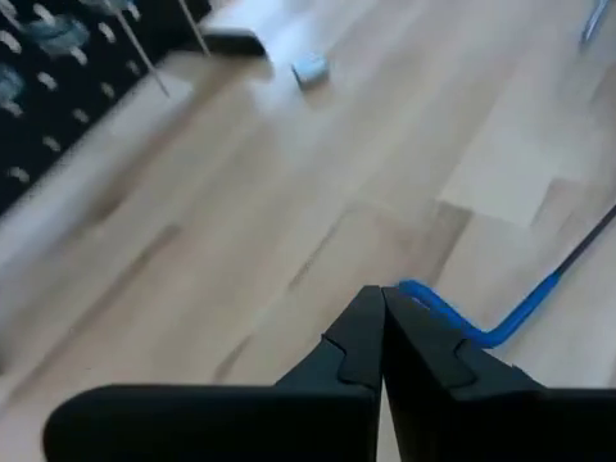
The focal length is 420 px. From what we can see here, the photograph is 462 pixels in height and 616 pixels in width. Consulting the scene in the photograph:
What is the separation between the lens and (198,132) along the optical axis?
0.295m

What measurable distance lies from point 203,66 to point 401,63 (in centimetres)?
16.9

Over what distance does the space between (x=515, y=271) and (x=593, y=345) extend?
0.039 metres

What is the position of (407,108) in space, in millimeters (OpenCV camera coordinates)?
(60, -73, 245)

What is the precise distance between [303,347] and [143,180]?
170 millimetres

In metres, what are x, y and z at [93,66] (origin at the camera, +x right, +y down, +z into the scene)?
(-0.136, -0.105, 0.276)

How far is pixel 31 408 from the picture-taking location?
0.200 m

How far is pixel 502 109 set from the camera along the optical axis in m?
0.221

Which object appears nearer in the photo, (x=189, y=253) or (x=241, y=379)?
(x=241, y=379)

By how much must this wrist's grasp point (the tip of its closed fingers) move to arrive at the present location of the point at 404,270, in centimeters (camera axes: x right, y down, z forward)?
(2.4, -0.3, 7.4)

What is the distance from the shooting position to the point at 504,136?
21.0cm

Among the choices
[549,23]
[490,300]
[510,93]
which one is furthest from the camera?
[549,23]

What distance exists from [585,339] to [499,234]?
0.054 meters

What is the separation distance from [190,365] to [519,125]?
0.201m

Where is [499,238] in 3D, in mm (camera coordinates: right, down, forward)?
(84, 3, 176)

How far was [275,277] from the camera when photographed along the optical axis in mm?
201

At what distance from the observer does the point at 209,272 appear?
0.708ft

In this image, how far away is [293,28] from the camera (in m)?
0.345

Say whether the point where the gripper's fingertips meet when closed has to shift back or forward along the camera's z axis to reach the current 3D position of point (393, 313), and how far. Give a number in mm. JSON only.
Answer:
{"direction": "back", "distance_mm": 23}

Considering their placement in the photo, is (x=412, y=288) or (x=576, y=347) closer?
(x=576, y=347)

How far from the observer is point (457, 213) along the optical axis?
19.1cm

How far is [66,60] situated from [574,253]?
0.970ft

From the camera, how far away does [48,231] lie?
278 millimetres

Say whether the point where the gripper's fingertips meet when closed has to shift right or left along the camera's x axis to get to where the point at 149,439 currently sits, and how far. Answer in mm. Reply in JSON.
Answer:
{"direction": "left", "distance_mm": 33}

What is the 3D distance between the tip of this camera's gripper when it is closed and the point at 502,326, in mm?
73

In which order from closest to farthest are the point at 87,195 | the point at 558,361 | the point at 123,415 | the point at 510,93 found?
the point at 123,415 < the point at 558,361 < the point at 510,93 < the point at 87,195

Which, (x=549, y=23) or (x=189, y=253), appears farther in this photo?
(x=549, y=23)
